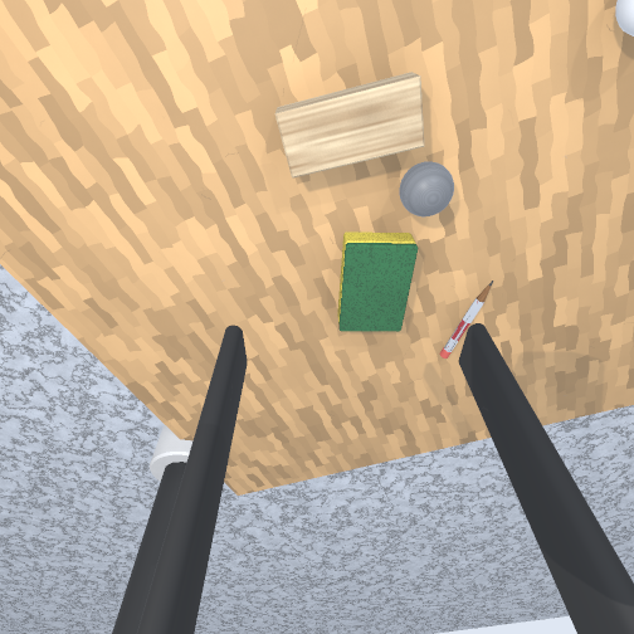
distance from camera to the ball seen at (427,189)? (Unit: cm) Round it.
27 centimetres
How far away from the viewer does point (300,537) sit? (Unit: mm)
2321 millimetres
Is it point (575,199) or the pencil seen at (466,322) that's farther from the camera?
the pencil seen at (466,322)
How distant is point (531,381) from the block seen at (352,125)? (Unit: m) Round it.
0.37 metres
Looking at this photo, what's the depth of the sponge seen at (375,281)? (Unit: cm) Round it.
33 centimetres
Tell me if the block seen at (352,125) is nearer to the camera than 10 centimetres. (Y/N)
N
